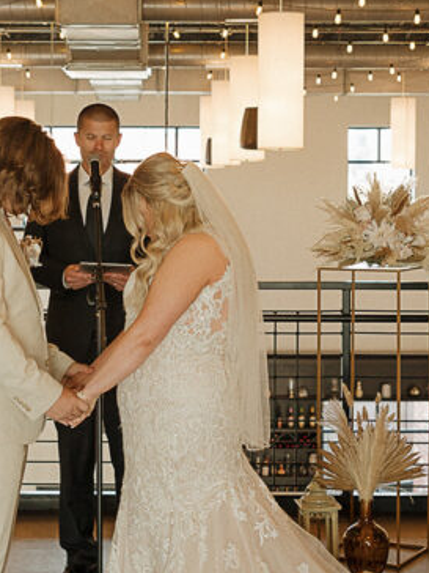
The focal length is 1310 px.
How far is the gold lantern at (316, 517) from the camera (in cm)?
579.7
